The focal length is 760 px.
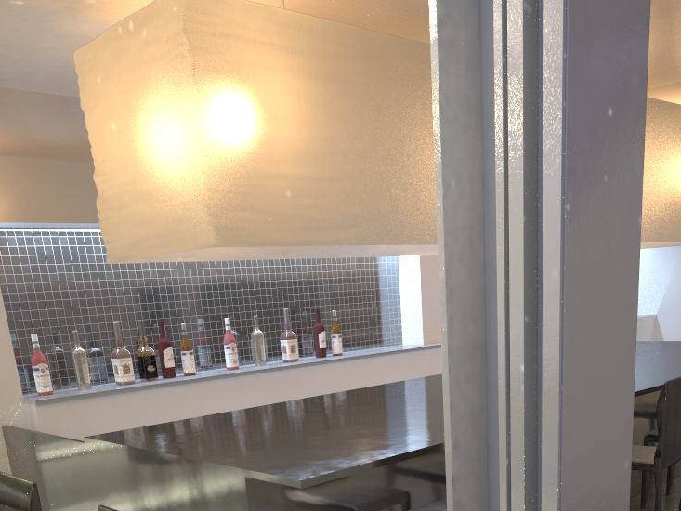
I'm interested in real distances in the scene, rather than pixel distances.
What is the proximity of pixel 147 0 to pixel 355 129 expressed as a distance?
0.47 m

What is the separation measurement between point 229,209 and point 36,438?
3.02 ft

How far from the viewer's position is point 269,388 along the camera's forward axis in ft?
8.99

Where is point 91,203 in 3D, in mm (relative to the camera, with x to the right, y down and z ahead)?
(-727, -132, 2487)

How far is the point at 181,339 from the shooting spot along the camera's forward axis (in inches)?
109

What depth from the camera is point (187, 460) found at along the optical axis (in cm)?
145

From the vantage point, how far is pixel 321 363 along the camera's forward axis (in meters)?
2.90

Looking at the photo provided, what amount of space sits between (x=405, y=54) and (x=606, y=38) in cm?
113

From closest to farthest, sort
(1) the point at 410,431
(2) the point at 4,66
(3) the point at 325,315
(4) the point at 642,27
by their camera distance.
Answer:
(4) the point at 642,27 < (1) the point at 410,431 < (2) the point at 4,66 < (3) the point at 325,315

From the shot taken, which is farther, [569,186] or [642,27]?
[642,27]

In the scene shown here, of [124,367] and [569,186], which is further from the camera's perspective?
[124,367]

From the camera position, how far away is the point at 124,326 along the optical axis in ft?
8.66

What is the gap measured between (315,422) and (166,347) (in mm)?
992

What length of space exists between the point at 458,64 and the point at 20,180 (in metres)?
1.76

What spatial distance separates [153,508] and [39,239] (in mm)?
1185

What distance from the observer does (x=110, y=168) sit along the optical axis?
181 cm

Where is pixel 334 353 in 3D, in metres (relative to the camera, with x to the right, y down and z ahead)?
(-0.03, 0.37, 3.09)

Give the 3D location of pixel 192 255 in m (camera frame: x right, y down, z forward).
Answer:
(-0.36, 0.01, 2.02)

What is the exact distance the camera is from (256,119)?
164 centimetres

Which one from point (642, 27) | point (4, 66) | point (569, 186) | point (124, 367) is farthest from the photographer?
point (124, 367)

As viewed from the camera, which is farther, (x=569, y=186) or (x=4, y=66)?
(x=4, y=66)

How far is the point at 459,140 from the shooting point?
90 cm

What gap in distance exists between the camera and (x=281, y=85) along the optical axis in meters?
1.69
